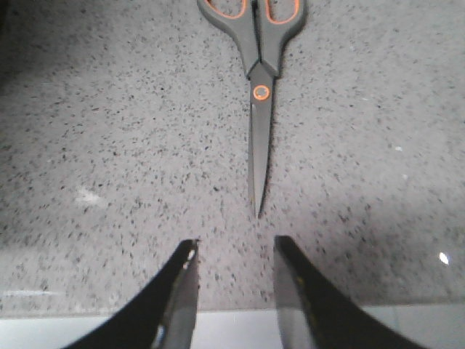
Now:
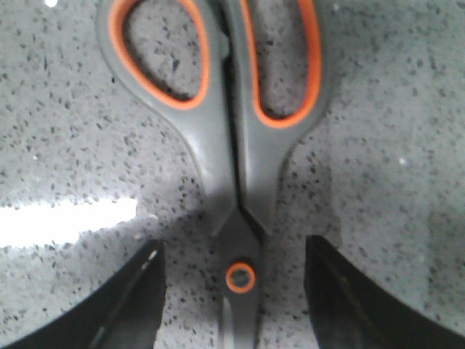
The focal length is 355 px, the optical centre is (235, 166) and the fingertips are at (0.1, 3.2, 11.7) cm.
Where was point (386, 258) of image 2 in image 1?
[348, 94]
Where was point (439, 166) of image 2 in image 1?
[373, 49]
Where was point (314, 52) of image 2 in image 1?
out of view
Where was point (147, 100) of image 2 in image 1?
[216, 16]
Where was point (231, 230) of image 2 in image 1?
[255, 72]
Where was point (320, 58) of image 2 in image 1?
out of view
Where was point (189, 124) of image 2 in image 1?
[235, 26]
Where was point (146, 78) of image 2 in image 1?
[215, 7]
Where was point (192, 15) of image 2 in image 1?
out of view
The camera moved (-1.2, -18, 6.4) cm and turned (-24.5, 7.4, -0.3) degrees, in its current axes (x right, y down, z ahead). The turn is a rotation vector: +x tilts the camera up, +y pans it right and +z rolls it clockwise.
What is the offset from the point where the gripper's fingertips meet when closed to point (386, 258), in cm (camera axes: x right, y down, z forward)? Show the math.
Match in image 1: (348, 94)
Lens distortion: small
Corrected for the turn = (348, 94) rotated by (24.5, -7.4, 0.3) degrees = (317, -84)
Shift in y = -84 - 258 = -342 px
Pixels from centre = -84 - 166 = -250 px
Depth = (focal length * move down - pixels from centre * move ahead) / shift = (355 * (-18) - (-250) * 6.4) / (-342) = (-6390 - (-1600)) / (-342) = -4790 / (-342) = 14.0 cm
Right of the camera = (x - centre x) * depth / focal length = (386 - 235) * 14.0 / 355 = 6.0 cm
Down from the camera = (y - centre y) * depth / focal length = (258 - 166) * 14.0 / 355 = 3.6 cm
From the fingertips = (right, down, depth) - fingertips = (6.0, 3.6, 14.0) - (0.1, 3.2, 11.7) = (5.9, 0.4, 2.3) cm
Between the fingers? no
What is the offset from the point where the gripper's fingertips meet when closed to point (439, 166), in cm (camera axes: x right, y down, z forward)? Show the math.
Match in image 1: (373, 49)
Lens distortion: small
Corrected for the turn = (373, 49) rotated by (24.5, -7.4, 0.3) degrees = (354, -149)
Shift in y = -149 - 166 = -315 px
Pixels from centre = -149 - 166 = -315 px
Depth = (focal length * move down - pixels from centre * move ahead) / shift = (355 * (-18) - (-315) * 6.4) / (-315) = (-6390 - (-2016)) / (-315) = -4374 / (-315) = 13.9 cm
Right of the camera = (x - centre x) * depth / focal length = (439 - 235) * 13.9 / 355 = 8.0 cm
Down from the camera = (y - centre y) * depth / focal length = (166 - 166) * 13.9 / 355 = 0.0 cm
From the fingertips = (right, down, depth) - fingertips = (8.0, 0.0, 13.9) - (0.1, 3.2, 11.7) = (7.9, -3.2, 2.2) cm
Between the fingers? no
